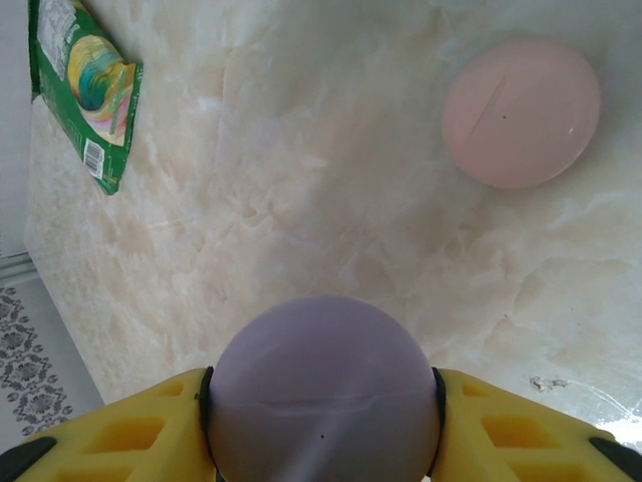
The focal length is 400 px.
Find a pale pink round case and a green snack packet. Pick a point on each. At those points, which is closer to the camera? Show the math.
Pale pink round case: at (523, 107), depth ≈ 12.5 cm
Green snack packet: at (85, 82), depth ≈ 30.2 cm
Depths: 12.5 < 30.2
Closer to the camera: pale pink round case
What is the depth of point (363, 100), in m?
0.184
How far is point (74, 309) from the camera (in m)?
0.603
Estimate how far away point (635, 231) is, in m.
0.131
